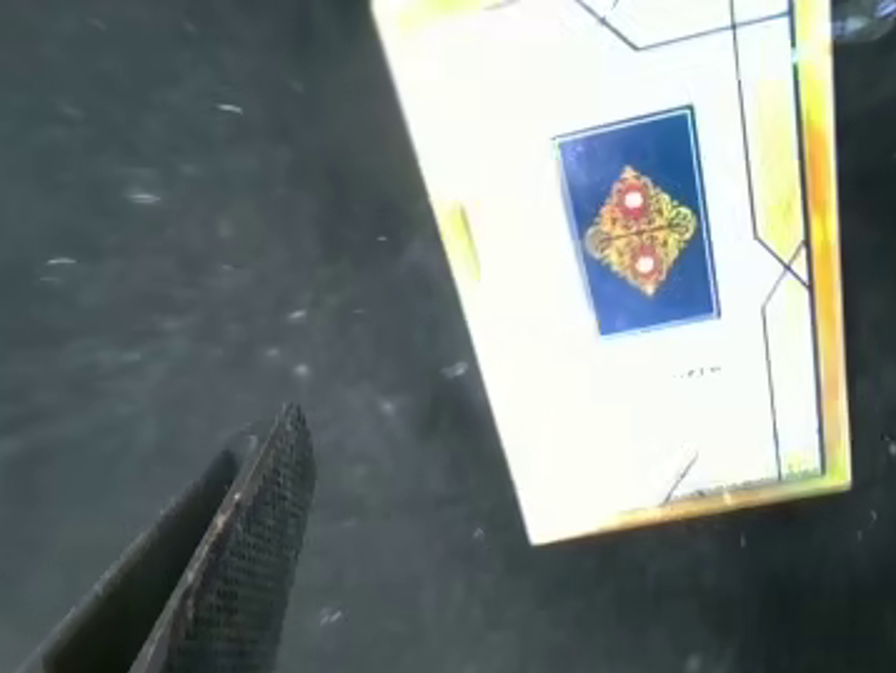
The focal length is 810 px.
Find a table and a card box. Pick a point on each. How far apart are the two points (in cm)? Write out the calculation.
Table: at (11, 251), depth: about 14.5 cm
Card box: at (624, 251), depth: about 12.8 cm
Gap across the image: about 10.9 cm
Depth gap = 14.5 - 12.8 = 1.7 cm
Straight-line distance = sqrt(gap across the image^2 + depth gap^2) = sqrt(10.9^2 + 1.7^2) = 11.0 cm
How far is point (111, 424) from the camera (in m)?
0.16
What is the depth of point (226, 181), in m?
0.14
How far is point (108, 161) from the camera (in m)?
0.14
